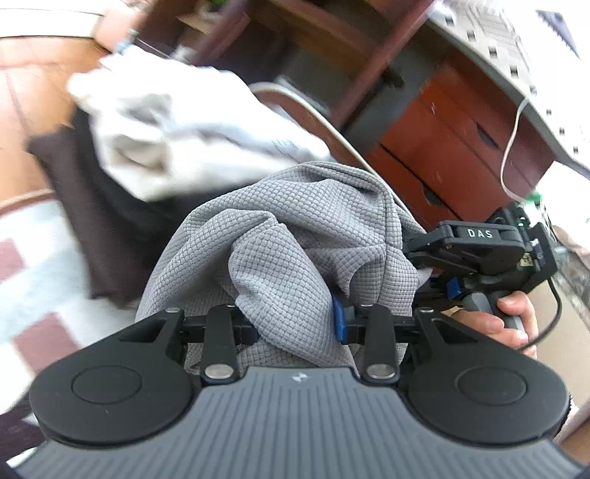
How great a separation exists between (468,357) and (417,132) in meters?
0.589

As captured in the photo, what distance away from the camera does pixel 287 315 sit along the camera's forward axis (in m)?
0.102

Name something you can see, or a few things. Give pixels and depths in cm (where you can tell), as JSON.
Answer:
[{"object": "striped rug", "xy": [33, 251]}, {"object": "wooden drawers", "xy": [454, 140], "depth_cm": 50.8}]

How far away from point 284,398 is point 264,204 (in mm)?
85

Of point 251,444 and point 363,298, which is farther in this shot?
point 363,298

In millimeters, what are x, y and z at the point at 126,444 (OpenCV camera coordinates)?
(-34, 41, 36)

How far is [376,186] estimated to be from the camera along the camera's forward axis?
0.139 metres

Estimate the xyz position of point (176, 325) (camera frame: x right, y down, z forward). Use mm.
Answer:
(-40, 29, 84)

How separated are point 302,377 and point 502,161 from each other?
2.204ft

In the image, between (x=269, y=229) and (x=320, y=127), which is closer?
(x=269, y=229)

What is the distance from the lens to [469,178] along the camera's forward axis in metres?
0.524

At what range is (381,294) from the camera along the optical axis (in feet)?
0.423

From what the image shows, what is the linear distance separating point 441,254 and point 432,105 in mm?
507

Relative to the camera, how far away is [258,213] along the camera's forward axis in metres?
0.114

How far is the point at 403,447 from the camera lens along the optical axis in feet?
0.125

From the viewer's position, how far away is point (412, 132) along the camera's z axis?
537mm

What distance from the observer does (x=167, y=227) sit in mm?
257

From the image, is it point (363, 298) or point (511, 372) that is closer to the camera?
point (511, 372)
